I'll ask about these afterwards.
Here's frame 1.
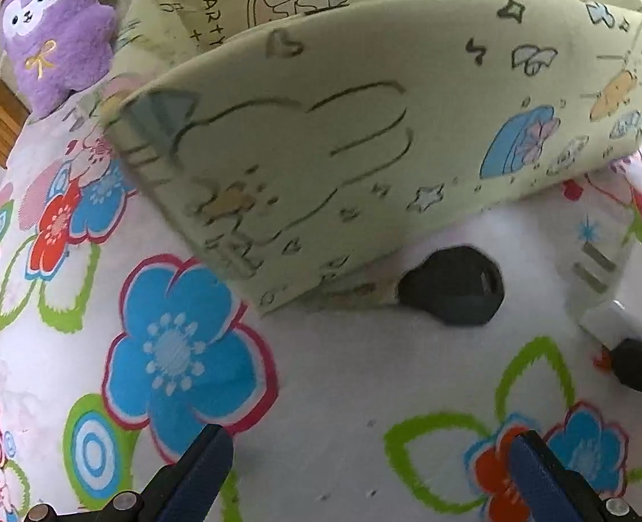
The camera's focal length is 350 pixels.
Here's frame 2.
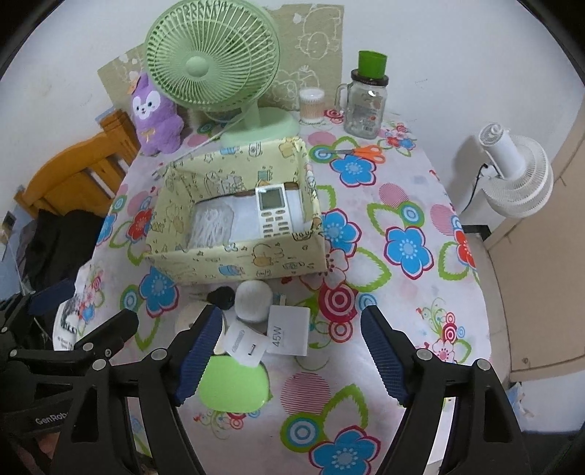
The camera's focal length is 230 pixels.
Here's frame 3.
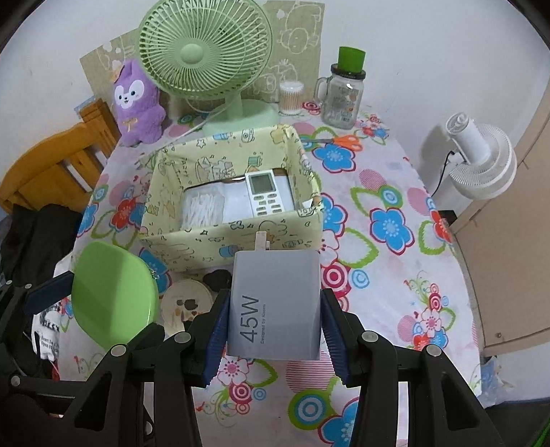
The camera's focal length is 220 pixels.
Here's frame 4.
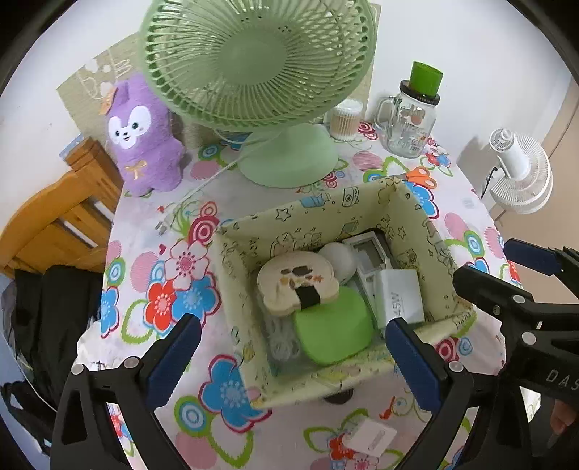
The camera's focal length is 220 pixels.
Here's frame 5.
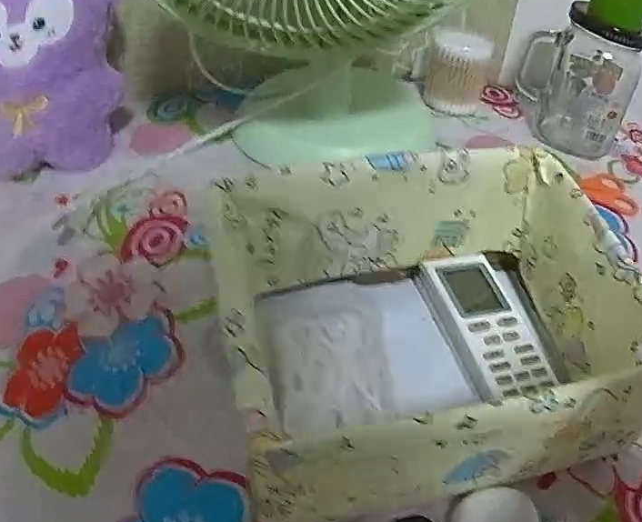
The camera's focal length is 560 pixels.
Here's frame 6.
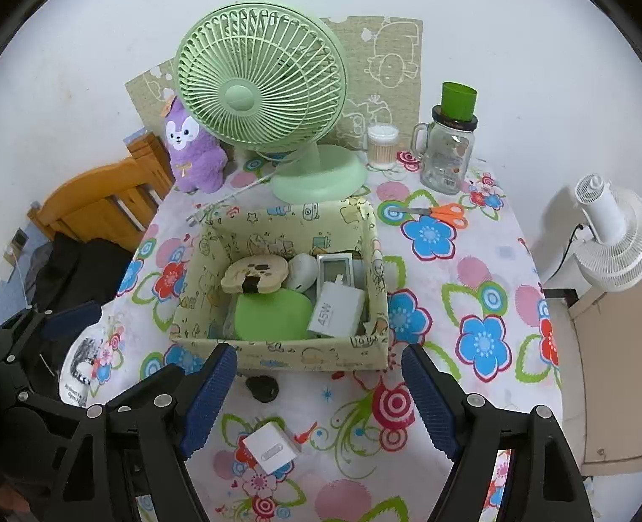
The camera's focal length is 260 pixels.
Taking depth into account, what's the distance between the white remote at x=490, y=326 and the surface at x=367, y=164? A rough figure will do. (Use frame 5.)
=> 111 millimetres.
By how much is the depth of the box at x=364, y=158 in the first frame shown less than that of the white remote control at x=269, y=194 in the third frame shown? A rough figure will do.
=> 236 millimetres.
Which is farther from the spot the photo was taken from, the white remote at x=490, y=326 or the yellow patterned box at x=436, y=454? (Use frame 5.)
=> The white remote.
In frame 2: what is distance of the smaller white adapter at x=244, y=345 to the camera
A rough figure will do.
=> 214 millimetres.
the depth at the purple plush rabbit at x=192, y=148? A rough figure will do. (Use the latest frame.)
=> 411 millimetres.
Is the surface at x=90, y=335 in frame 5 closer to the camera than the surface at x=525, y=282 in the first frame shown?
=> Nope.
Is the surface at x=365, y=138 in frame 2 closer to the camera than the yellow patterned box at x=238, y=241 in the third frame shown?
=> Nope.
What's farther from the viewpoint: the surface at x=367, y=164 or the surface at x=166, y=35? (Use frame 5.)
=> The surface at x=166, y=35.
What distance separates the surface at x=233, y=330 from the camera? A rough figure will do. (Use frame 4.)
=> 148 millimetres.
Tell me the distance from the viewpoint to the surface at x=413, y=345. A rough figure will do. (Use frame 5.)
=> 317 millimetres.
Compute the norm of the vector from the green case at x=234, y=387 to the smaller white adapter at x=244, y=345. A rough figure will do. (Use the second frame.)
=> 65 millimetres.
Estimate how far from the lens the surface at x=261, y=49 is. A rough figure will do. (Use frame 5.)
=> 343 millimetres.
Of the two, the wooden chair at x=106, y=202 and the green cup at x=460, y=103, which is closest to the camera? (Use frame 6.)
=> The green cup.
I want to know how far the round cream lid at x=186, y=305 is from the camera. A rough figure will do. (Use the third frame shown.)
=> 249 millimetres.
